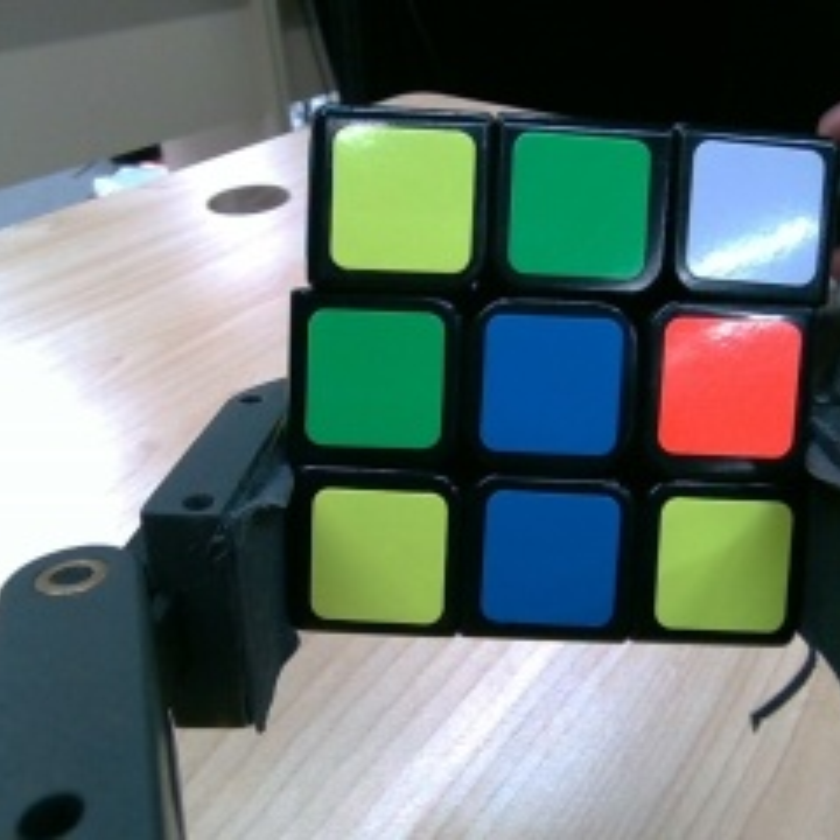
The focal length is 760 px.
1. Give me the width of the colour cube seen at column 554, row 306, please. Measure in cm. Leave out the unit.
5.7
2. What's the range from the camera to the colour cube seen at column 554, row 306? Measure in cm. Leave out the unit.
8.3
